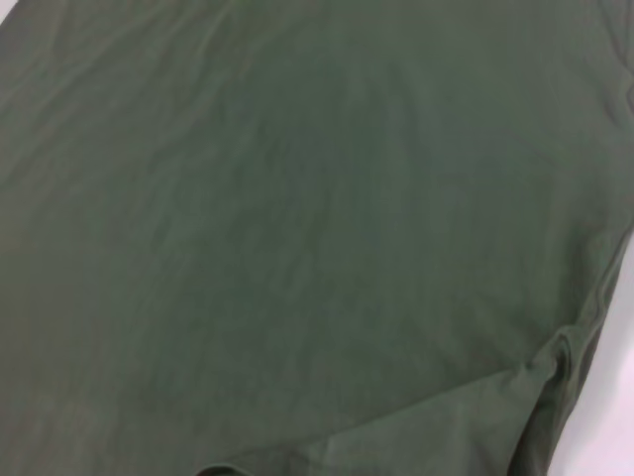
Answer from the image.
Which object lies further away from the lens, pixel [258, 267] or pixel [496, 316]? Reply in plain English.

Pixel [258, 267] is the more distant one.

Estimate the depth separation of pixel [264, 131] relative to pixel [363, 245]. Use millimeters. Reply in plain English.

Something like 69mm.

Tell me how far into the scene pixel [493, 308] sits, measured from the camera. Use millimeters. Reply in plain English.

About 268mm from the camera.

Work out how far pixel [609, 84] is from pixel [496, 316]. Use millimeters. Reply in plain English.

Just about 144mm.

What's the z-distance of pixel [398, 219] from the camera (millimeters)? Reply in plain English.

Estimated at 310mm.

